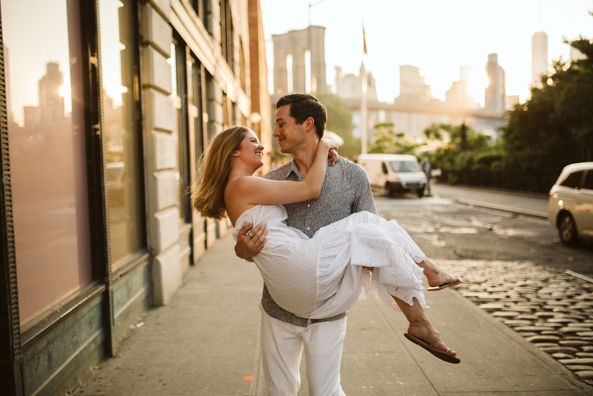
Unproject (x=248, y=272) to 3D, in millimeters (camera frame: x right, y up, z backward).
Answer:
(-740, -1154, -6977)

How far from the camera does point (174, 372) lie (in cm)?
362

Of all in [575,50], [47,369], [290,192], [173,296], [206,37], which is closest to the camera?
[290,192]

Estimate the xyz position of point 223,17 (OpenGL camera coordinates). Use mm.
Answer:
(-2107, 5172, -12914)

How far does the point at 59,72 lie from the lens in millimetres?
3479

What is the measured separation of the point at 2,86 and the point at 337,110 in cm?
6215

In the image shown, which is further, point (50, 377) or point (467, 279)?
point (467, 279)

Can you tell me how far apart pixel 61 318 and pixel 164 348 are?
1280 mm

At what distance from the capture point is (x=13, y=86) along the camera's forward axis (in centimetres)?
288

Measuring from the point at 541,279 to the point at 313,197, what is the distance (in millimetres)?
5826

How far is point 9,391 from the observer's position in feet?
8.14

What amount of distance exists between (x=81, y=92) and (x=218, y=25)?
7.71 m

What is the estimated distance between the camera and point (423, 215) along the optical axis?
1515cm

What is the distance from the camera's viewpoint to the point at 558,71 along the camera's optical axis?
2136cm

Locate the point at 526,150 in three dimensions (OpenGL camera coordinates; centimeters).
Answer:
(1134, 233, -2217)

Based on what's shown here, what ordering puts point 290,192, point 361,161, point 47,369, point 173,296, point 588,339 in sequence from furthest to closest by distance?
point 361,161 > point 173,296 > point 588,339 > point 47,369 > point 290,192

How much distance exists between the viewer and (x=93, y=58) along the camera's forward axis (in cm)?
388

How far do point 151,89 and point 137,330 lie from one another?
8.95 ft

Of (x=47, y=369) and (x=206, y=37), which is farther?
(x=206, y=37)

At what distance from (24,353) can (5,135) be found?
125cm

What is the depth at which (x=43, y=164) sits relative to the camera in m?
3.12

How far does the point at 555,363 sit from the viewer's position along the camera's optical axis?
3.73 m

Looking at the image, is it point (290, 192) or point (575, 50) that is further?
point (575, 50)
